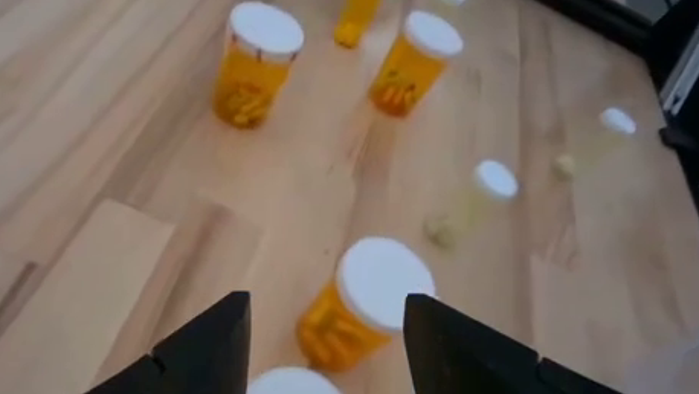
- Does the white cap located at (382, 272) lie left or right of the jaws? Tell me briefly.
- Going by the photo, right.
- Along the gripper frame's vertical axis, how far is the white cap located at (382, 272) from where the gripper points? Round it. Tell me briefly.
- Move the gripper 0.04 m down.
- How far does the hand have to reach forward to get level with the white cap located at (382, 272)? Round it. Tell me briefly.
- The white cap located at (382, 272): 0.11 m.
